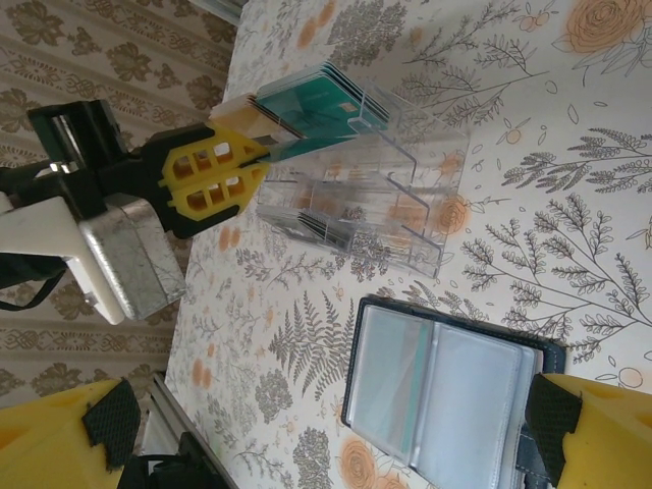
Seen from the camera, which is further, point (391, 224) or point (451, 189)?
point (391, 224)

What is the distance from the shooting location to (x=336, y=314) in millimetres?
358

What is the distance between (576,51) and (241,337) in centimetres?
43.4

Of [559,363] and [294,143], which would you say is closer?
[559,363]

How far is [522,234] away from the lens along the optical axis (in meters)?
0.23

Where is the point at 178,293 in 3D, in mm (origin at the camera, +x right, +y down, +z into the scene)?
(-58, 19, 153)

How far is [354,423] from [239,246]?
312 mm

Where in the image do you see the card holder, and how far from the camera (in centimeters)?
(448, 397), 24.3 centimeters

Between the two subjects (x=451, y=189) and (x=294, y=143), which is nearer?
(x=294, y=143)

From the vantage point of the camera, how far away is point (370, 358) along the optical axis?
0.30 metres

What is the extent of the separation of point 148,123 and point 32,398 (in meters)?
0.50

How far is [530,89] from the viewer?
24.7cm

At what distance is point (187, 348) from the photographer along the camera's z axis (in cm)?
64.1

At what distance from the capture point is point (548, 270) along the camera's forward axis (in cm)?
21.9

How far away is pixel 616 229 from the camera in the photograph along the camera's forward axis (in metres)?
0.20

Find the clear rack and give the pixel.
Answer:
[377,209]

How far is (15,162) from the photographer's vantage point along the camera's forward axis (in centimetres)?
61.1

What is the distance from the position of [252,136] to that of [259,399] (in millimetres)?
283

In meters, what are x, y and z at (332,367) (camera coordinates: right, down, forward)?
(0.003, 0.108, 0.349)
